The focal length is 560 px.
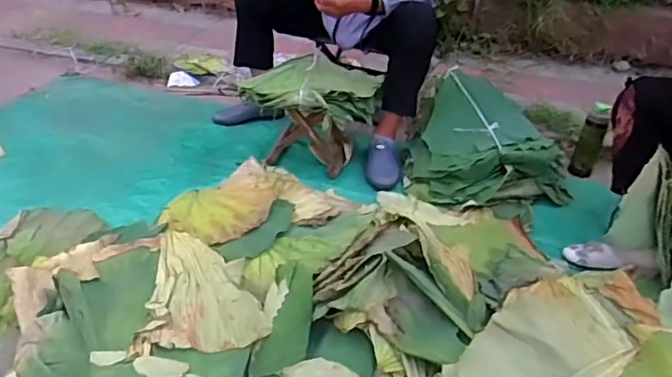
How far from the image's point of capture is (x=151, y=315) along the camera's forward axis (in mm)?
1023

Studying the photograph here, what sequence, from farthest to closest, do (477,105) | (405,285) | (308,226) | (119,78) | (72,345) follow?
(119,78)
(477,105)
(308,226)
(405,285)
(72,345)

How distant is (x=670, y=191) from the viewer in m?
1.392

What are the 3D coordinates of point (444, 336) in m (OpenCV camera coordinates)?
(0.201, 0.276, 1.122)

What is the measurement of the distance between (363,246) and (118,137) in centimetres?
98.9

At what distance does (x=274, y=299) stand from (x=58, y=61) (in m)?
1.771

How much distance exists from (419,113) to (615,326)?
0.947 metres

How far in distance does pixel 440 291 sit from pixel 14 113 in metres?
1.609

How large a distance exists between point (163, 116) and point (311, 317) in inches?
43.06

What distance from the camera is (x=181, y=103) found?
2.066 meters

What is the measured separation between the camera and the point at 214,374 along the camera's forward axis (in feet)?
3.216

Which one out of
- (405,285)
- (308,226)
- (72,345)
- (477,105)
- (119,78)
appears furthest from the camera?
(119,78)

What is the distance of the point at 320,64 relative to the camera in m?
1.775

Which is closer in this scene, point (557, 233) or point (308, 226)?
point (308, 226)

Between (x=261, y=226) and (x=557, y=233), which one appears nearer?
(x=261, y=226)

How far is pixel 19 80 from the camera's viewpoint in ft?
7.105

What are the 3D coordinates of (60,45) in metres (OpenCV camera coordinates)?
(-1.257, -0.648, 2.413)

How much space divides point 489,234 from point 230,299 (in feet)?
2.371

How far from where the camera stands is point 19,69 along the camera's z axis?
2239 mm

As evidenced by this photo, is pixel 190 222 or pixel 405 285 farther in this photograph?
pixel 190 222

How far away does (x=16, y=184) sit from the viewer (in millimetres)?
1563

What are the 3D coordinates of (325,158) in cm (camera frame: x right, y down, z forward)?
(-3.9, -9.5, 178.1)

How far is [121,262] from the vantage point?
1142 millimetres
